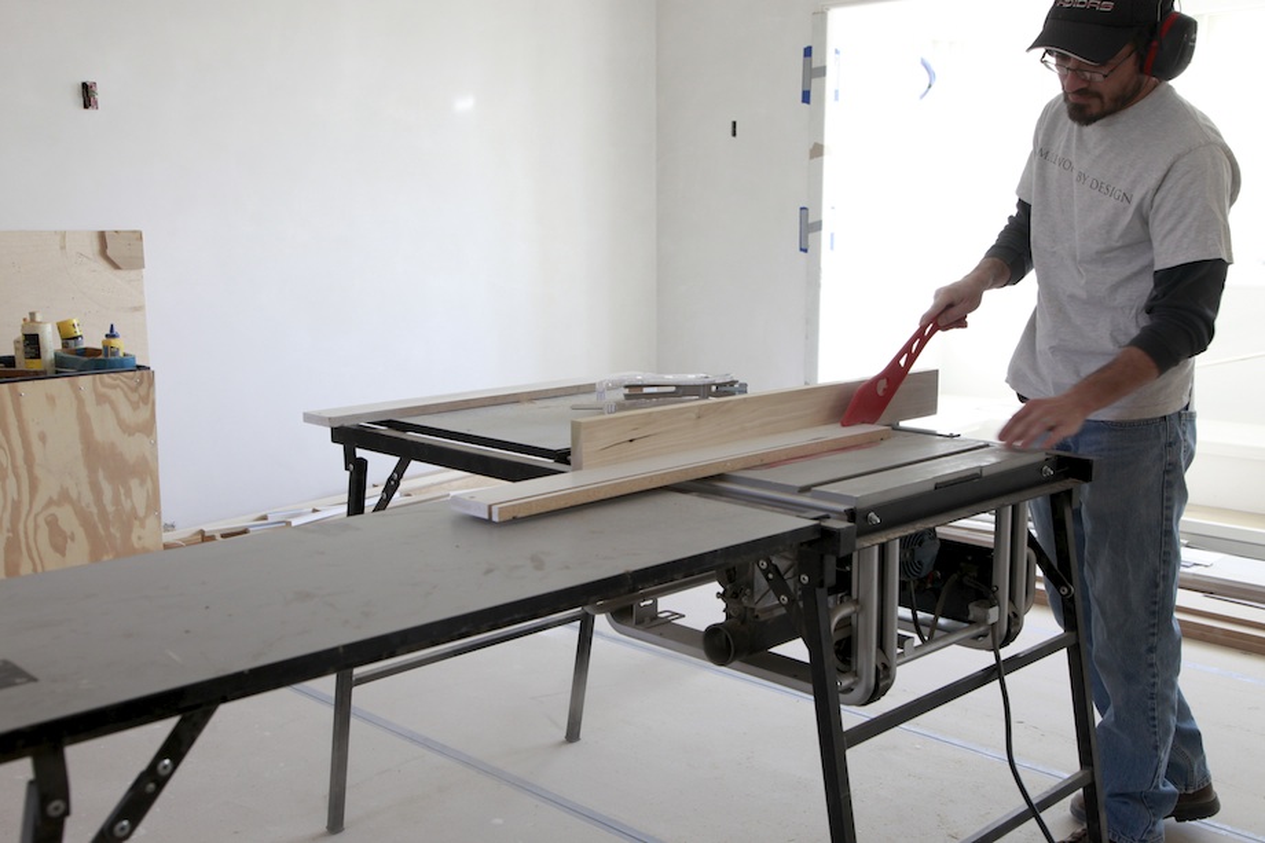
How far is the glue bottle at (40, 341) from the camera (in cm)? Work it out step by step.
Edge pixels: (36, 311), (39, 371)
True size ≈ 16.4 cm
Size in the image = √((39 - 36)² + (371 - 311)²) = 60 px
Focal length ≈ 1150 px
Depth = focal length × true size / size in the image = 1150 × 16.4 / 60 = 314.3 cm
